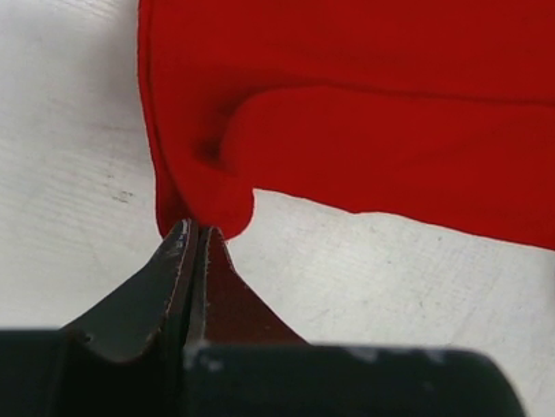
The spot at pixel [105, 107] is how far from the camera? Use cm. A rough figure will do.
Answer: Close to 24 cm.
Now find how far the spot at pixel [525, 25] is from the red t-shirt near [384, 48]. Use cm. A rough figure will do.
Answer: Estimated: 9 cm.
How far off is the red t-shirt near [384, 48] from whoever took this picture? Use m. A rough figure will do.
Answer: It's about 0.27 m away.
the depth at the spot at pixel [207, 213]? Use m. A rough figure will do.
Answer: It's about 0.26 m away.
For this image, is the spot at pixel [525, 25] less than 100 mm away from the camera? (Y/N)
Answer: N.
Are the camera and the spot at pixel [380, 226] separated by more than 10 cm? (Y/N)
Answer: Y.
